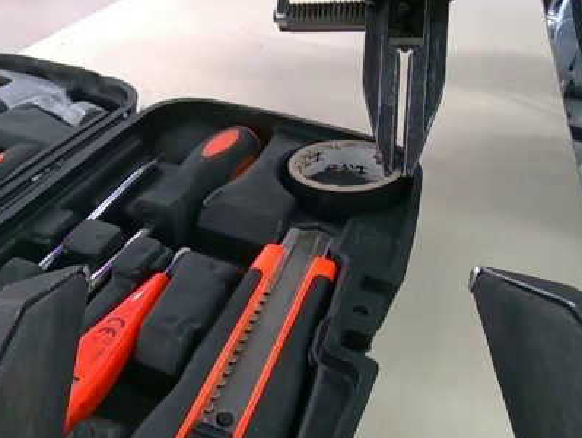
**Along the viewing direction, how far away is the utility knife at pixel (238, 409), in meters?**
Roughly 0.155 meters.

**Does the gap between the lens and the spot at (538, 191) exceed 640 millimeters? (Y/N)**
N

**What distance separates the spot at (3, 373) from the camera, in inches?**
Estimated at 2.5 inches.

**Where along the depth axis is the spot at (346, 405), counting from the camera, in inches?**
Roughly 6.1 inches from the viewpoint.

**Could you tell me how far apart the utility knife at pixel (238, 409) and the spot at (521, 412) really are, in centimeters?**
Around 8.7 centimeters.

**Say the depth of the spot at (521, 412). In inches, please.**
I'd estimate 3.5 inches.

